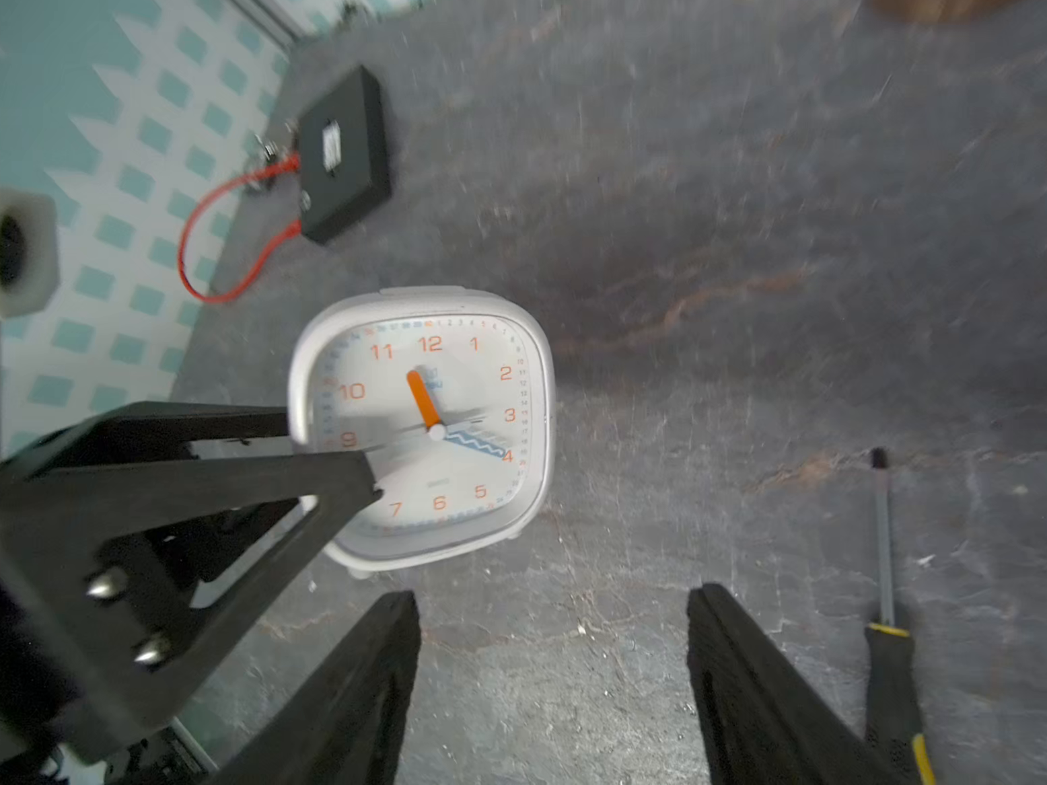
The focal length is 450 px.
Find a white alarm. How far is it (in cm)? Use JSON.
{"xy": [423, 383], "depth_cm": 17.6}
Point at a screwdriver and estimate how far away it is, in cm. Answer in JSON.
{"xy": [894, 727], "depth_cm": 18.5}
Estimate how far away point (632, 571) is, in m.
0.26
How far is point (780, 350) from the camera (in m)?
0.26
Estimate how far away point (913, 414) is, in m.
0.22
